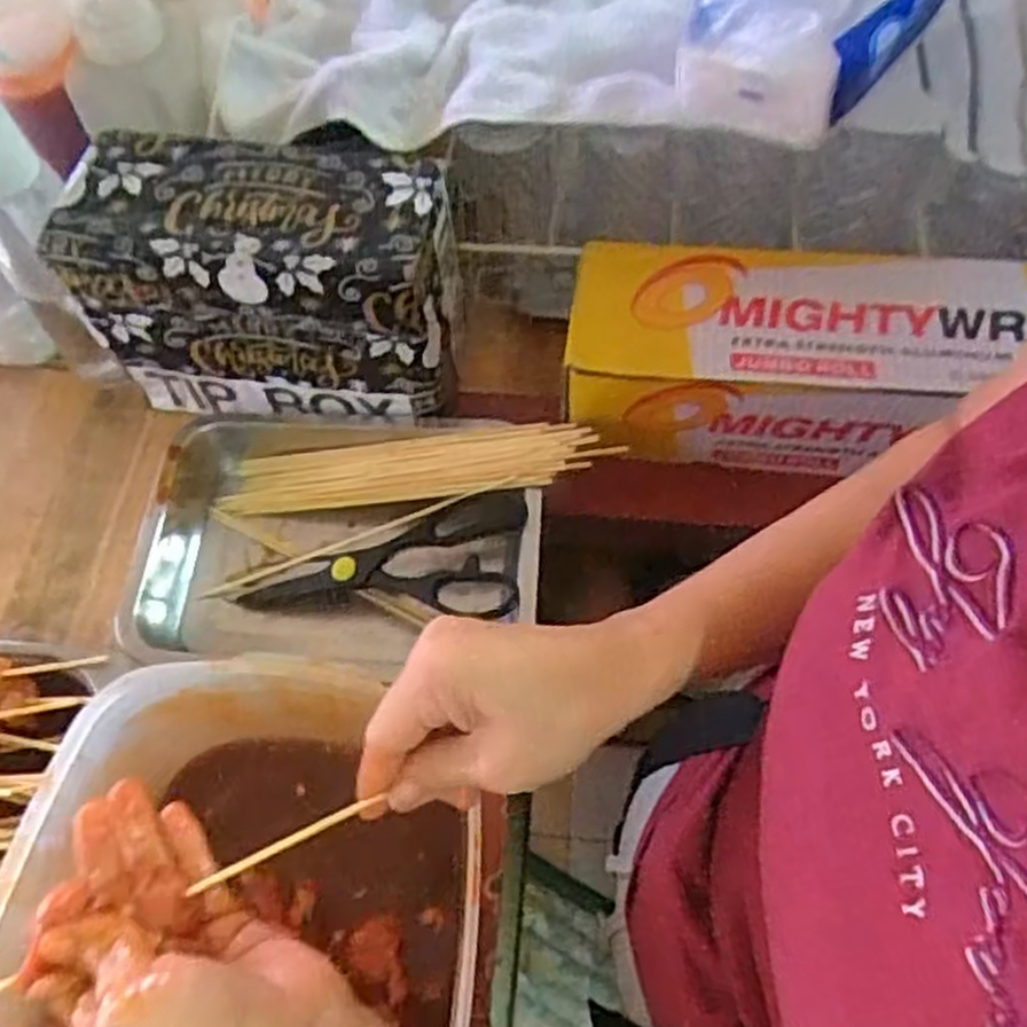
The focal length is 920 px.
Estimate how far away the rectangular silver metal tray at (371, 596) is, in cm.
62.6
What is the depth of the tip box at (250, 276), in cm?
62.8
